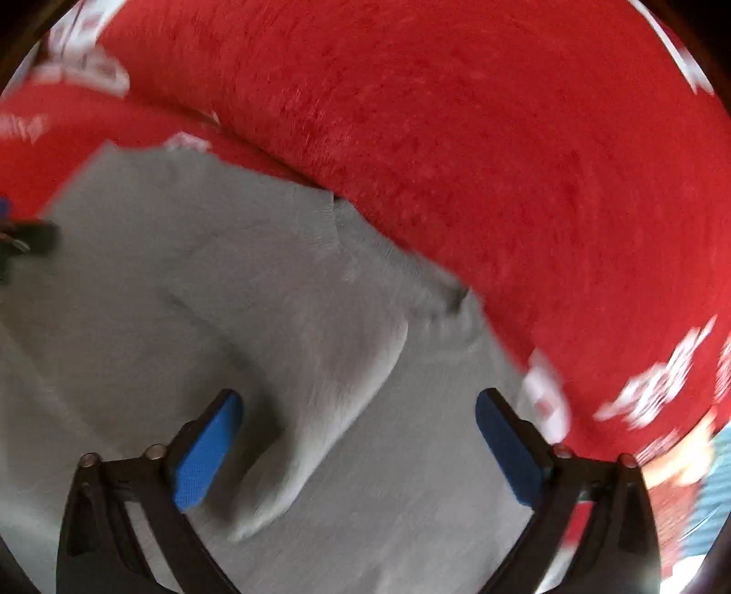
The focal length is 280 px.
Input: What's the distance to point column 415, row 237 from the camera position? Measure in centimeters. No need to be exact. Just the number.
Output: 21
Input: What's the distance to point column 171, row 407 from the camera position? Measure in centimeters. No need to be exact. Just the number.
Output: 10
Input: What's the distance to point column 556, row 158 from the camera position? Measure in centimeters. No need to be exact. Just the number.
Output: 11
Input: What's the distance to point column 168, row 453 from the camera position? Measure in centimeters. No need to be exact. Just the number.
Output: 6
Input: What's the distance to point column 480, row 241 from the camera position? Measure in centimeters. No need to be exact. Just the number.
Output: 18
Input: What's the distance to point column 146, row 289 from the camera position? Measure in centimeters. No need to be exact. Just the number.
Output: 11
